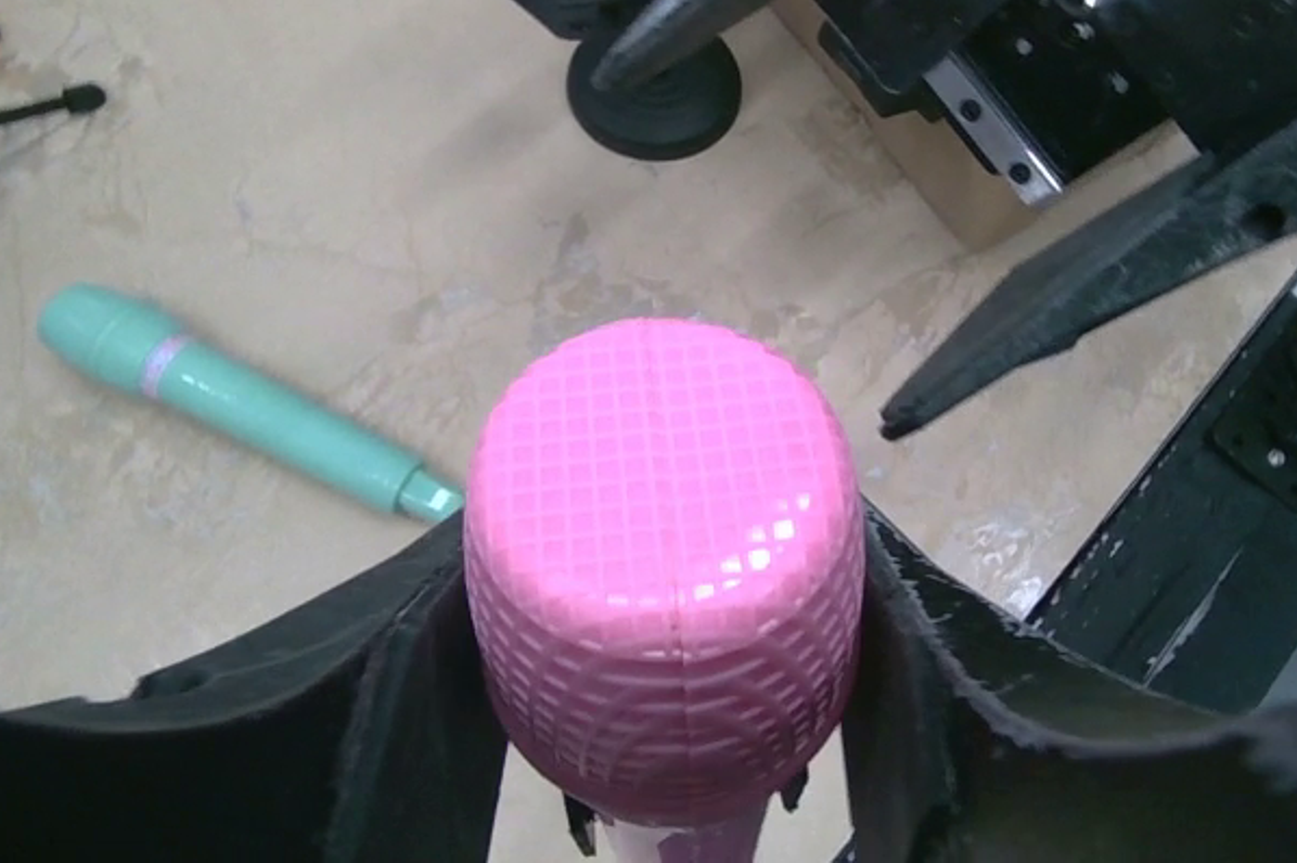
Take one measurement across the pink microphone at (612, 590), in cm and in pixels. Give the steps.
Physical span ≈ 4.1 cm
Edges: (469, 590), (862, 590)
Span in the image = 862 - 469 = 393 px
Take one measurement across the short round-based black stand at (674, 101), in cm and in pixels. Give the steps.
Physical span ≈ 10.6 cm
Edges: (568, 97), (739, 104)
Span in the image = sqrt((739 - 568)^2 + (104 - 97)^2) = 171 px
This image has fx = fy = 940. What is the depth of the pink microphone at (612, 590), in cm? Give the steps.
Distance = focal length * physical span / span in the image = 940 * 4.1 / 393 = 9.8 cm
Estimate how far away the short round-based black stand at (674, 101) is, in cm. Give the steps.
Distance = focal length * physical span / span in the image = 940 * 10.6 / 171 = 58.3 cm
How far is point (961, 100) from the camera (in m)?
0.234
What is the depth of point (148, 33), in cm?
57.1
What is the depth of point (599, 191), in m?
0.562
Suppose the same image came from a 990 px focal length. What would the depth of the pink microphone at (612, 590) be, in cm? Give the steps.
Distance = focal length * physical span / span in the image = 990 * 4.1 / 393 = 10.3 cm
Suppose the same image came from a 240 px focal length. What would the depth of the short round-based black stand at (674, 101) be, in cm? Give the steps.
Distance = focal length * physical span / span in the image = 240 * 10.6 / 171 = 14.9 cm
